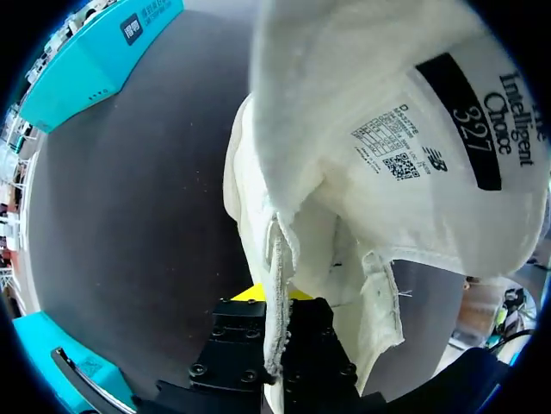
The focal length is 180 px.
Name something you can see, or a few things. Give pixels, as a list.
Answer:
- tongue [370, 104]

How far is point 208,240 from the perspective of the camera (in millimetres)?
154

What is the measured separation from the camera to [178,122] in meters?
0.16

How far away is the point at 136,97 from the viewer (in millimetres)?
158

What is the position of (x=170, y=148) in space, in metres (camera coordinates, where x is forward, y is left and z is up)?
(0.159, 0.107, 0.065)

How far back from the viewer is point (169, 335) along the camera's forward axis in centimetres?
13.6

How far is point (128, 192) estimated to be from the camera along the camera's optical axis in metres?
0.15

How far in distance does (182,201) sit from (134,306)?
5.19 inches

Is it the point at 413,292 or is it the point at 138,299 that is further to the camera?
the point at 413,292

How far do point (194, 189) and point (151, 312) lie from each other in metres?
0.14

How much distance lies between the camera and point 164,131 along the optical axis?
6.28 inches

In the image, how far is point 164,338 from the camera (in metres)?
0.13

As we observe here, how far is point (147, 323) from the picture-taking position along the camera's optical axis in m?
0.13

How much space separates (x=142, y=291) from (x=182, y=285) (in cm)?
5.2

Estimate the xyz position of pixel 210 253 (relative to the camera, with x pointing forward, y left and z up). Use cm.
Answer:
(15.3, 5.6, -3.7)

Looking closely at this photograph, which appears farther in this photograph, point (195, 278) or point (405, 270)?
point (405, 270)

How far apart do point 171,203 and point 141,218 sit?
3.9 cm
